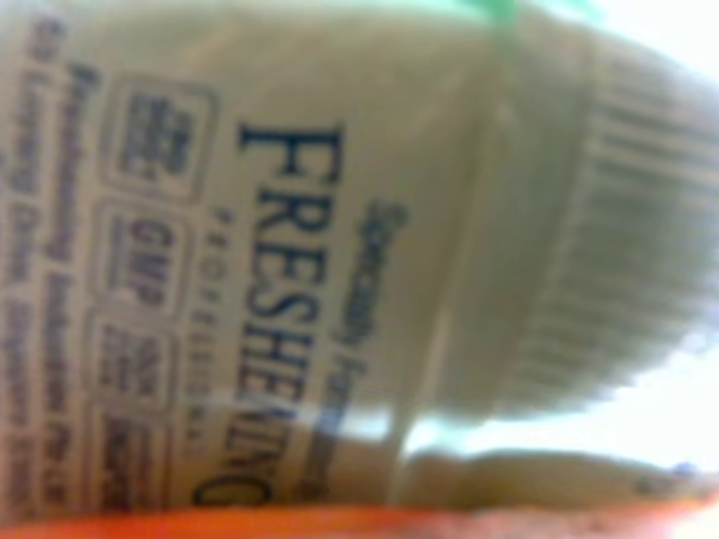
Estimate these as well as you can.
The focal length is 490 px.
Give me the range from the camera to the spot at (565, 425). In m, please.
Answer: 0.066 m
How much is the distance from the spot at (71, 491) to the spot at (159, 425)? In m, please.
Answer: 0.016 m
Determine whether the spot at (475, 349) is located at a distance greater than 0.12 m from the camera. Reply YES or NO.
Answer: NO
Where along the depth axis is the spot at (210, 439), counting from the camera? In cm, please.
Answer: 6.1 cm
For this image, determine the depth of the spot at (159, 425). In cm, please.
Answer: 6.0 cm
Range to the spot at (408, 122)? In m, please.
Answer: 0.054 m
